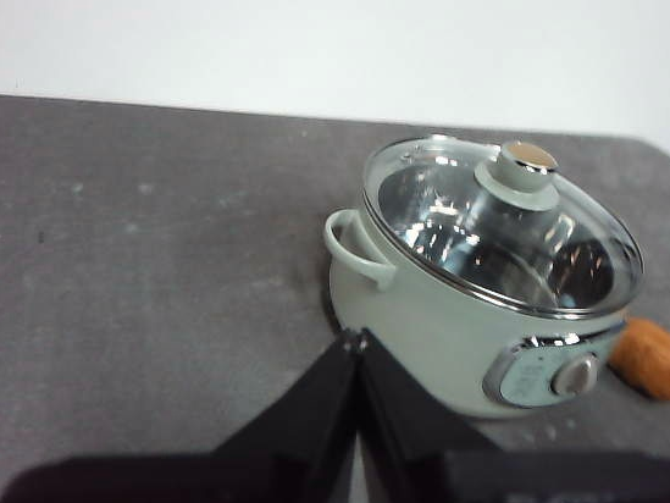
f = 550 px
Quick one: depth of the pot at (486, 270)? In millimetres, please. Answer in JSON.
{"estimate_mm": 559}
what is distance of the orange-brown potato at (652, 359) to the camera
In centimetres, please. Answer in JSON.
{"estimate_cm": 50}
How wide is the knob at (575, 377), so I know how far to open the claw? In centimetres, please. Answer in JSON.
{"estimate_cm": 3}
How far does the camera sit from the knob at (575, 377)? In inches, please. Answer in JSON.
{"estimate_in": 16}
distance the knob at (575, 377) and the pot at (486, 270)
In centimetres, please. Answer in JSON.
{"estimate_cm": 18}
